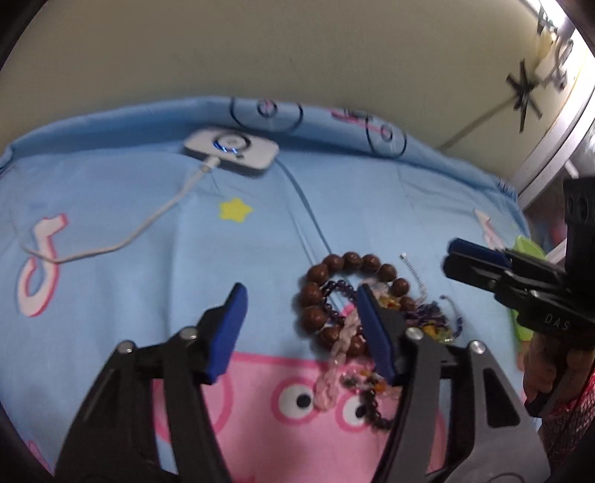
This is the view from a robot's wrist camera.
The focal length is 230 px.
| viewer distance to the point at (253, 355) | 5.1 inches |
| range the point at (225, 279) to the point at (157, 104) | 8.1 inches |
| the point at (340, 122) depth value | 9.6 inches |
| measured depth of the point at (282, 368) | 5.1 inches |
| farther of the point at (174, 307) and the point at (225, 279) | The point at (225, 279) |
